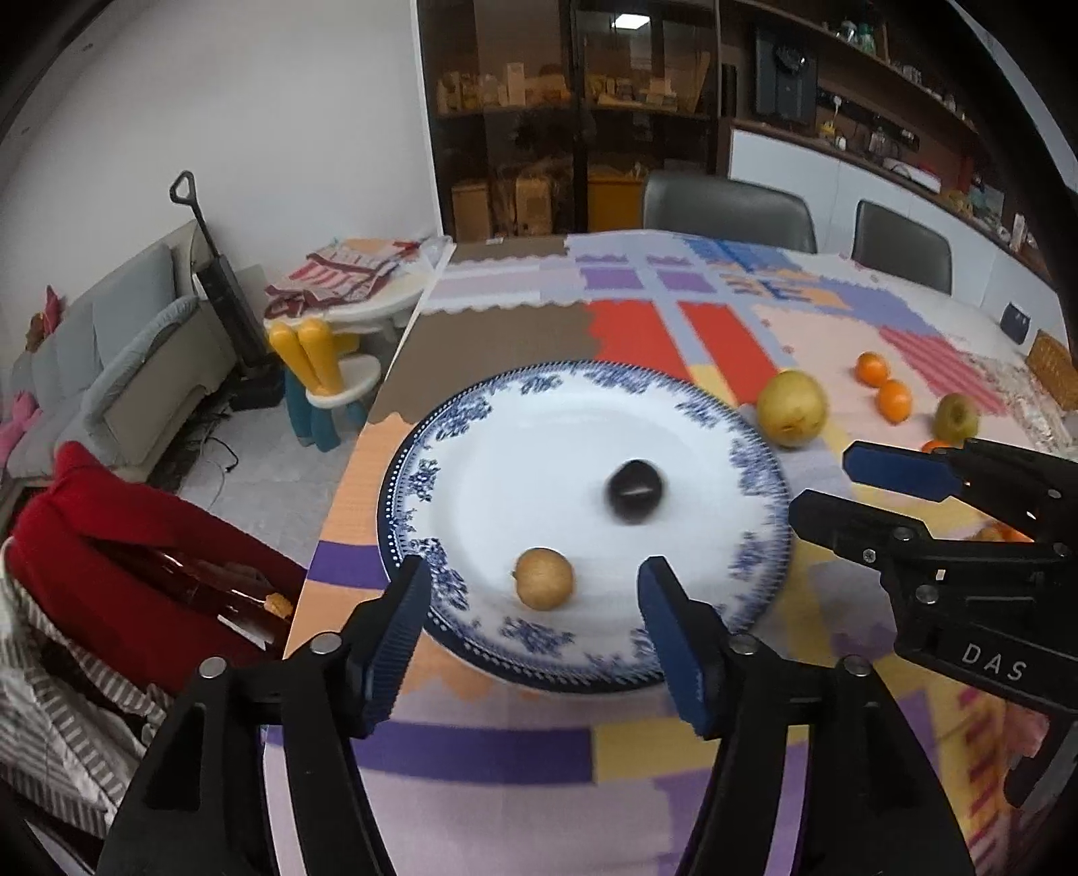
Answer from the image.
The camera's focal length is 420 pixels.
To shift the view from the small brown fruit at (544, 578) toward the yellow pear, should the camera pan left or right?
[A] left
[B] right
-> B
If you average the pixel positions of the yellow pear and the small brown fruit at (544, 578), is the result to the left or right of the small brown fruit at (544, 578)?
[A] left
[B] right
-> B
